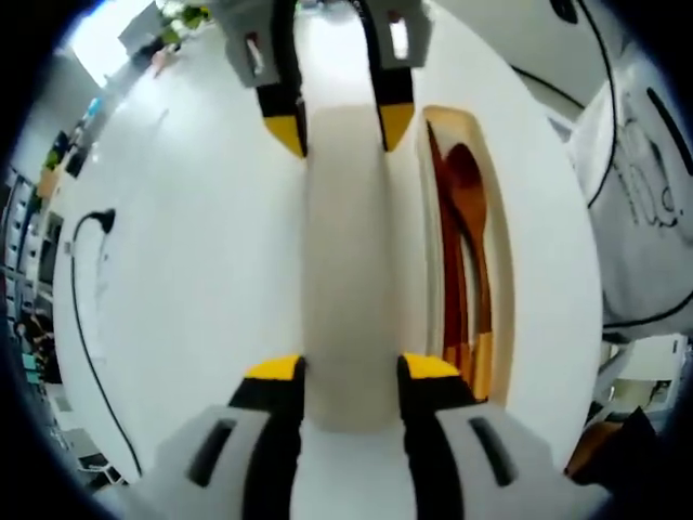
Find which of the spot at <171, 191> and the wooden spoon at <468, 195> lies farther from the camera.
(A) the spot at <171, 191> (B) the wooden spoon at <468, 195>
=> A
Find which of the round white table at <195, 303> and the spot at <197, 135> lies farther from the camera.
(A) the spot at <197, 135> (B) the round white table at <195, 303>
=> A
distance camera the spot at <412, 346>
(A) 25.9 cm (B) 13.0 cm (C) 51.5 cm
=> B
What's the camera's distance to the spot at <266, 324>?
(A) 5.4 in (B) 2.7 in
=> A
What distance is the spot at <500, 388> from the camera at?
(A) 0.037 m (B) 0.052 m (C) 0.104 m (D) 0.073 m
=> C
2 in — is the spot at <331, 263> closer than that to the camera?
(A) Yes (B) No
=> B
